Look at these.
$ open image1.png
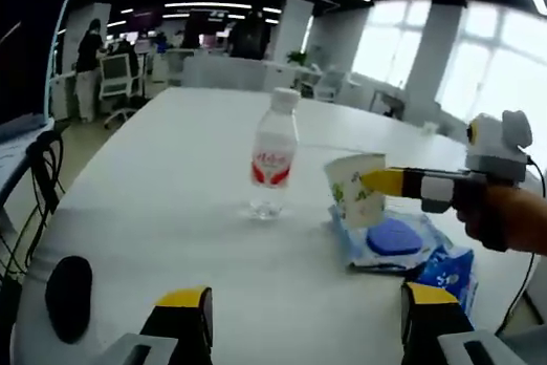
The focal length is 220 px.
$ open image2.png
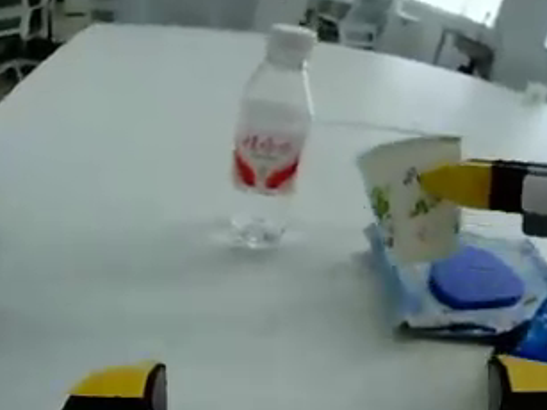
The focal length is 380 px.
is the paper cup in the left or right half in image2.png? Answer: Right
